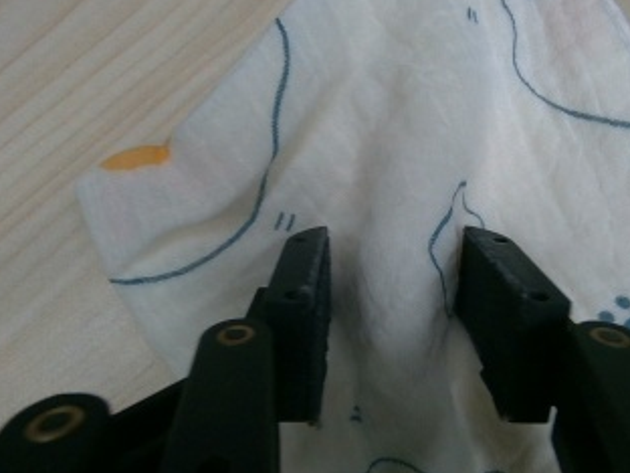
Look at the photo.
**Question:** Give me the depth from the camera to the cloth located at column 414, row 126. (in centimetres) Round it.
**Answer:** 9

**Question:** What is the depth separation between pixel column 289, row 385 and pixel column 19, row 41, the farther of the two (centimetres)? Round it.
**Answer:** 6

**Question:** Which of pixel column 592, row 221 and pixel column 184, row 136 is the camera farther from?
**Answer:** pixel column 184, row 136

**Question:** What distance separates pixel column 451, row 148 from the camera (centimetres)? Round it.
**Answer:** 9

